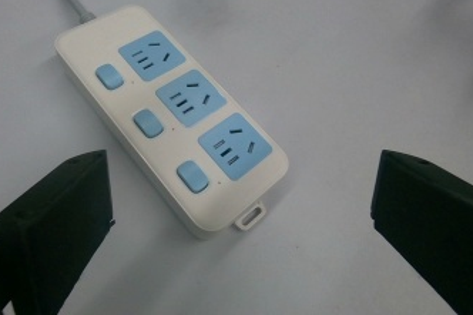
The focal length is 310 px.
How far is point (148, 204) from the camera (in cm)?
19.4
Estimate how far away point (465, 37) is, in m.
0.306
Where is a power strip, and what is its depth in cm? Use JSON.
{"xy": [212, 161], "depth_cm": 18.2}
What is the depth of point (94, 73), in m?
0.197
